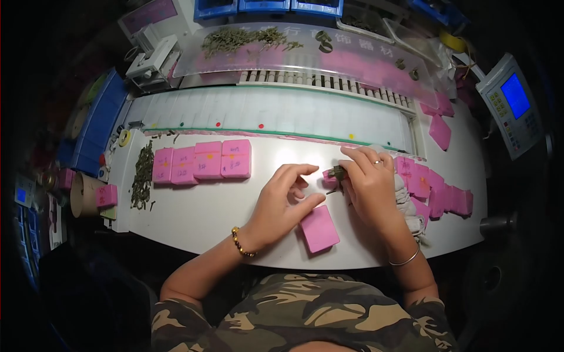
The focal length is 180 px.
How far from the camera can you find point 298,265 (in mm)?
313

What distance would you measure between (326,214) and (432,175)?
301 mm

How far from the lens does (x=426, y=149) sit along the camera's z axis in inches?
14.59

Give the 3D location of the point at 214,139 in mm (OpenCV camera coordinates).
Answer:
(-148, -79, 359)

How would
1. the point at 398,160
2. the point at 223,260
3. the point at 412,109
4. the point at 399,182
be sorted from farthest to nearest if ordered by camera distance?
the point at 412,109, the point at 398,160, the point at 399,182, the point at 223,260

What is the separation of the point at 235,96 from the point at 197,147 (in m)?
0.149

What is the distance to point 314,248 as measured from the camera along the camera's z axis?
11.02 inches

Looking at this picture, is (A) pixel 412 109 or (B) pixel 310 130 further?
(A) pixel 412 109

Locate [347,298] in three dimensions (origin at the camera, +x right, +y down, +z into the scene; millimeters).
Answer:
(87, 168, 195)

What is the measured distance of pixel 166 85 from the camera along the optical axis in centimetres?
38.4

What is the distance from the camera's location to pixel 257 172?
34.7 cm

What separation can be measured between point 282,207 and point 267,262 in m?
0.149

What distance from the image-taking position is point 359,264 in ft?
1.033

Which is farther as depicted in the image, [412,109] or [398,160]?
[412,109]

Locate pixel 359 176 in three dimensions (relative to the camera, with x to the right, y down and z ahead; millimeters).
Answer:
(111, 1, 251)

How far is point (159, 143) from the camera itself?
35.9 cm

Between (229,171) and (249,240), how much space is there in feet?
0.452

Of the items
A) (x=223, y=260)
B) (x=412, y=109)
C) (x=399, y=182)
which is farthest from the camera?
(x=412, y=109)

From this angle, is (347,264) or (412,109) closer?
(347,264)

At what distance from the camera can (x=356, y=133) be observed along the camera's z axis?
0.363 meters

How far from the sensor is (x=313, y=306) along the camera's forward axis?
185 mm

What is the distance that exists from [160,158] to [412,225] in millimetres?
518

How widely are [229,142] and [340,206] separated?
24.5cm
